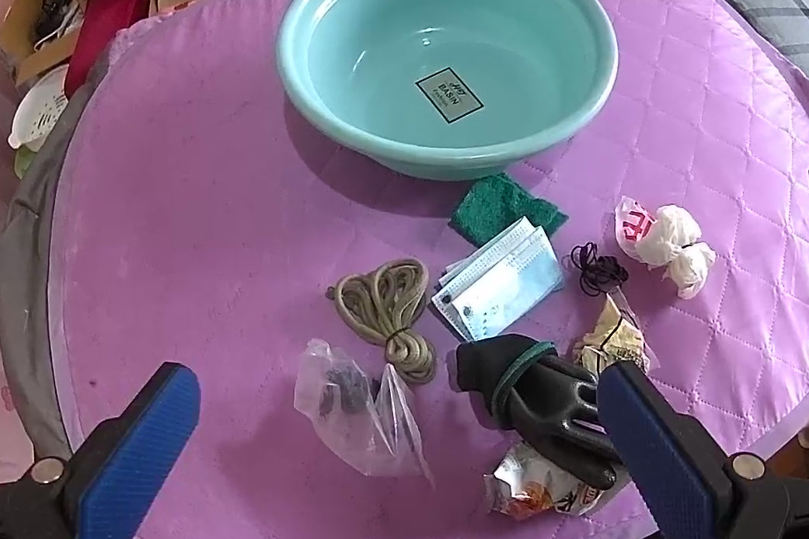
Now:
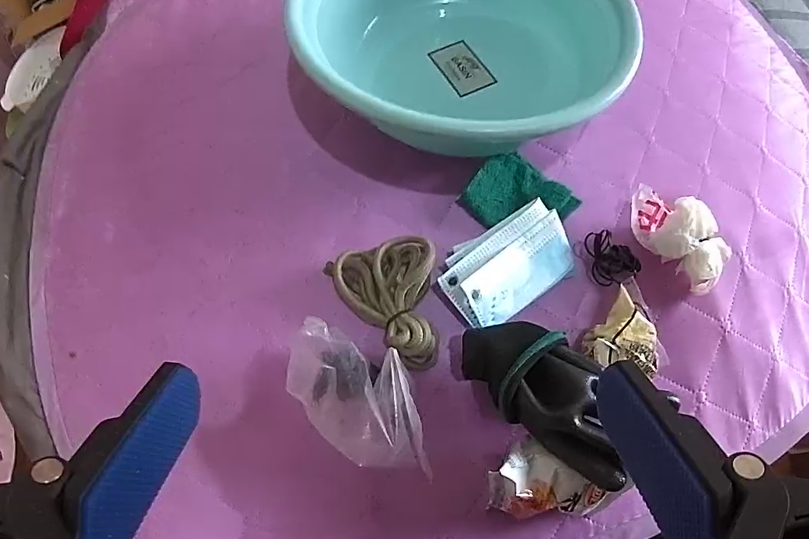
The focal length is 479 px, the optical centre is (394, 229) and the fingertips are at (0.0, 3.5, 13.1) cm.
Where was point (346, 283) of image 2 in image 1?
[346, 305]
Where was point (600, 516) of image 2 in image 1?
[599, 515]
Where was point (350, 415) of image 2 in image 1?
[355, 429]
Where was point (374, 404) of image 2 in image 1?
[376, 417]
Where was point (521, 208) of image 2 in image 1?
[508, 227]
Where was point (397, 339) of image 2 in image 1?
[396, 356]
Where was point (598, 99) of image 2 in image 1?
[578, 116]
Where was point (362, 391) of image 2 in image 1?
[364, 405]
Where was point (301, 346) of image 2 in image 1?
[306, 366]
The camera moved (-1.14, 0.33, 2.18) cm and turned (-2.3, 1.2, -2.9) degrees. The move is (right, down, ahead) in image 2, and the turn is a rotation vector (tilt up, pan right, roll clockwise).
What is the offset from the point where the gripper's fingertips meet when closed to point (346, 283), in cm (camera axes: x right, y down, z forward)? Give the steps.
Same point in image 1: (346, 305)
Lens distortion: small
With the camera's turn undone = (346, 305) rotated by (2.3, -1.2, 2.9) degrees = (333, 283)
Shift in x = 333 − 346 = -13 px
Pixels from centre = 333 − 394 = -61 px
Depth = (focal length × move right − pixels from centre × move ahead) ÷ shift = (479 × (-1.14) − (-61) × 2.18) ÷ (-13) = (-546.06 − (-132.98)) ÷ (-13) = -413.08 ÷ (-13) = 31.8 cm
Right of the camera = (x − centre x) × depth ÷ focal length = (346 − 394) × 31.8 ÷ 479 = -3.2 cm
Down from the camera = (y − centre y) × depth ÷ focal length = (283 − 229) × 31.8 ÷ 479 = 3.6 cm
From the fingertips = (right, down, depth) − fingertips = (-3.2, 3.6, 31.8) − (0.0, 3.5, 13.1) = (-3.2, 0.1, 18.7) cm
Between the fingers? no
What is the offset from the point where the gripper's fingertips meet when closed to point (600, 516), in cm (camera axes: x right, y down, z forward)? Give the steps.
Same point in image 1: (599, 515)
Lens distortion: too large to triangulate
Estimated depth ≈ 26.3 cm
Right of the camera ≈ 14.1 cm
Down from the camera ≈ 19.7 cm
From the fingertips = (right, down, depth) − fingertips = (14.1, 19.7, 26.3) − (0.0, 3.5, 13.1) = (14.1, 16.2, 13.2) cm
Between the fingers? no
